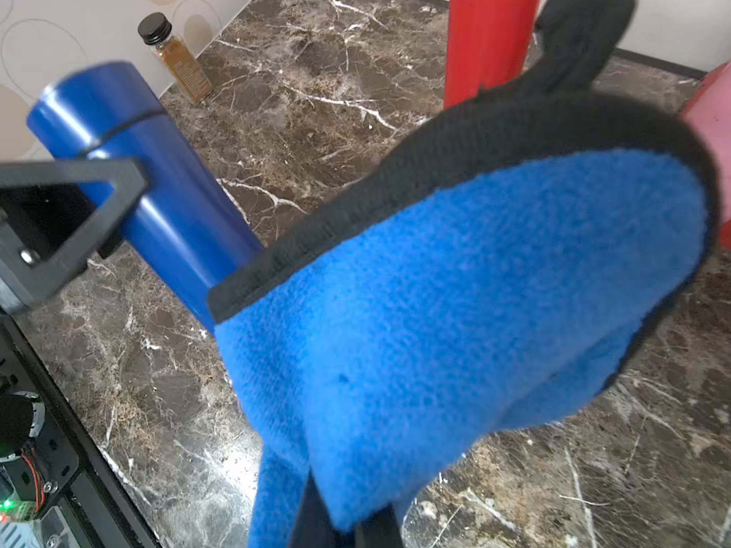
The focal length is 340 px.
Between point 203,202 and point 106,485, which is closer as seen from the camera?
point 203,202

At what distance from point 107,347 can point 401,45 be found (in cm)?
55.1

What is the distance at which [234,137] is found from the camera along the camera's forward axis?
49.3 centimetres

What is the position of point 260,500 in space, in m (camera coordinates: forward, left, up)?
(0.084, 0.027, -0.054)

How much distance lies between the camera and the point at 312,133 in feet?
1.547

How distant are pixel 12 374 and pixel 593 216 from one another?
59.9cm

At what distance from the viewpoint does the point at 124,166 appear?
166 mm

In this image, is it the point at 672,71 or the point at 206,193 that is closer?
the point at 206,193

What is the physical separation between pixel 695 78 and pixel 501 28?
0.317m

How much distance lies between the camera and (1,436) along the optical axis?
33.6cm

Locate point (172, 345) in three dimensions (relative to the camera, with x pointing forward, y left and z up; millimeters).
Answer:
(391, 230, -79)

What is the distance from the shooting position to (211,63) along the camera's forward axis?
56.5 centimetres

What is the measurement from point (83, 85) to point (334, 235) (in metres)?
0.177

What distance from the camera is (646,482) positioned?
0.285 meters

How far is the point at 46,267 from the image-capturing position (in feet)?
0.514

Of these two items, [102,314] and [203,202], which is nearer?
[203,202]

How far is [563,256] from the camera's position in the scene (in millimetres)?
65
